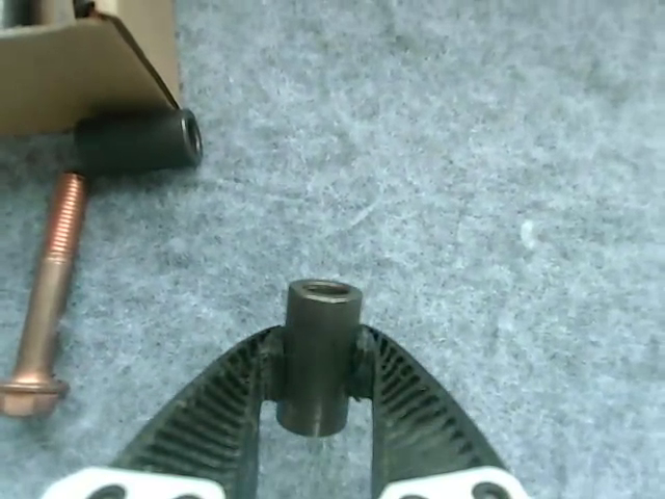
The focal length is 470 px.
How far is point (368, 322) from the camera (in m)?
0.148
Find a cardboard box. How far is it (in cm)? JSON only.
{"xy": [70, 68], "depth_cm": 12.6}
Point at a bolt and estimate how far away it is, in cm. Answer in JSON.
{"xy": [33, 392], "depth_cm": 13.1}
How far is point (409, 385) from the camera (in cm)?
10.0
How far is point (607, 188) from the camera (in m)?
0.157
